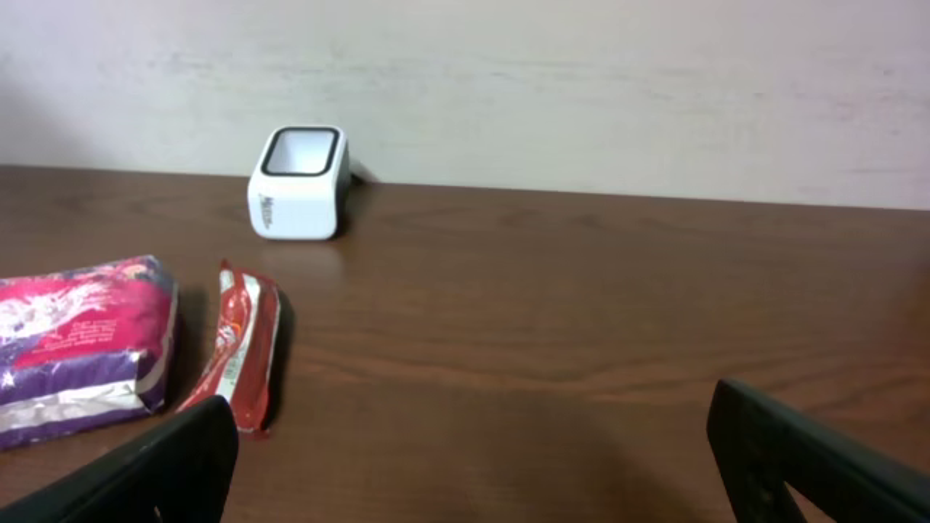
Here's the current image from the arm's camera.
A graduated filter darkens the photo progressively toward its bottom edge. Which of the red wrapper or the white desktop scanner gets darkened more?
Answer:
the red wrapper
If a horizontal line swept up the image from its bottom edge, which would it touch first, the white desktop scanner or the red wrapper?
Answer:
the red wrapper
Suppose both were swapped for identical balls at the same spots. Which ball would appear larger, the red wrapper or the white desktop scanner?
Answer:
the red wrapper
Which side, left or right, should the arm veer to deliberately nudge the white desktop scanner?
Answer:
left
